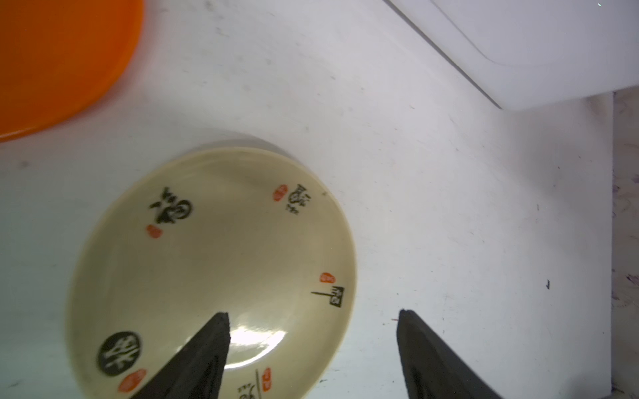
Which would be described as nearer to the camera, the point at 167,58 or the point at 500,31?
the point at 167,58

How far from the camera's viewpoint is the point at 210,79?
137mm

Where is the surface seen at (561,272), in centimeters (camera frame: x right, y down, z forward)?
(39.6, 11.4, 35.9)

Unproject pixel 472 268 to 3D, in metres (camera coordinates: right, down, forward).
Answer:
(0.177, 0.076, 0.252)

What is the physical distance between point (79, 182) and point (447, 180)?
0.283 m

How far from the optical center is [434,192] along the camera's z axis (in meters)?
0.226

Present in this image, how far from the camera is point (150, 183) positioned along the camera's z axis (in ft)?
0.370

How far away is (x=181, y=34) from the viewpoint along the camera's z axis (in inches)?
5.13

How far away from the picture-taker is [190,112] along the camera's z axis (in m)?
0.131

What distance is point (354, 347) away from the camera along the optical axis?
0.179 m

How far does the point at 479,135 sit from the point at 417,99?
0.354ft

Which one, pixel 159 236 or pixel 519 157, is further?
pixel 519 157

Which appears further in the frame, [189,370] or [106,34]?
[106,34]

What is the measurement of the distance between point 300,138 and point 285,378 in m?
0.153

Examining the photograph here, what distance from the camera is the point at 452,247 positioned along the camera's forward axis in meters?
0.237

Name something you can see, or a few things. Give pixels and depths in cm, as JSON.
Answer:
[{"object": "cream plate", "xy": [215, 258], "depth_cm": 13.5}]

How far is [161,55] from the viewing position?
4.94 inches

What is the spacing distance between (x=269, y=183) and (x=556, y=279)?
47.3 cm
